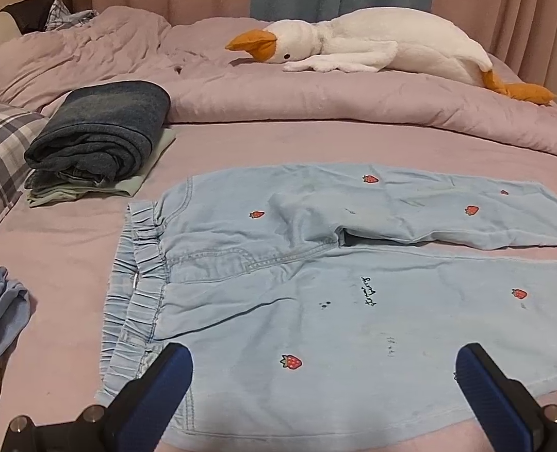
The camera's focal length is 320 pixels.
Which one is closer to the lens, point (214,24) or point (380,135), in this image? point (380,135)
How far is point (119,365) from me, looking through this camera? 9.2 inches
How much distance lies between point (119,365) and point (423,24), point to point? 36.0 inches
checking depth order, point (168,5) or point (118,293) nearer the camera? point (118,293)
